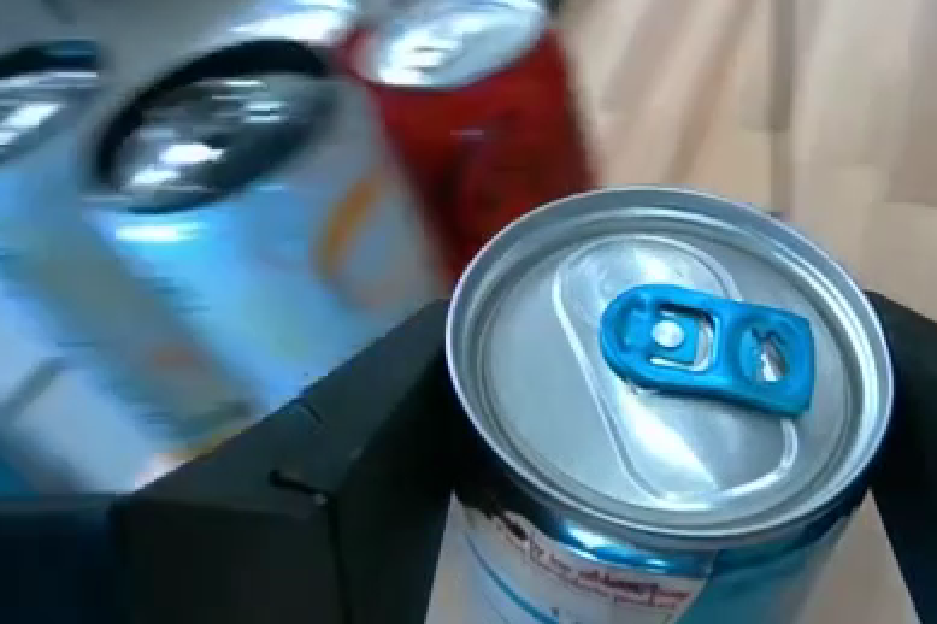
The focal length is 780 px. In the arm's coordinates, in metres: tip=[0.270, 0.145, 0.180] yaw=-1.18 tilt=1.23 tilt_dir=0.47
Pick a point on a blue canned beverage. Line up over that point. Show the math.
Blue canned beverage: at (668, 372)
Going straight down, the gripper lands at: (655, 336)
Offset right in the picture ~ 0.003 m
Offset up in the picture ~ -0.021 m
Picture right, in the arm's axes = (cos(yaw), sin(yaw)) = (cos(-1.18), sin(-1.18)) = (0.381, -0.925)
Picture up, in the arm's axes = (-sin(yaw), cos(yaw)) = (0.925, 0.381)
Move = offset right * picture right + offset up * picture up = 0.003 * (0.381, -0.925) + (-0.021) * (0.925, 0.381) = (-0.018, -0.011) m
Target = tip + move = (0.270, 0.145) + (-0.018, -0.011) = (0.252, 0.134) m
Distance to move = sqrt((-0.018)**2 + (-0.011)**2) = 0.021 m
Lined up to begin with (within 0.02 m)? 0.021 >= 0.02, so no
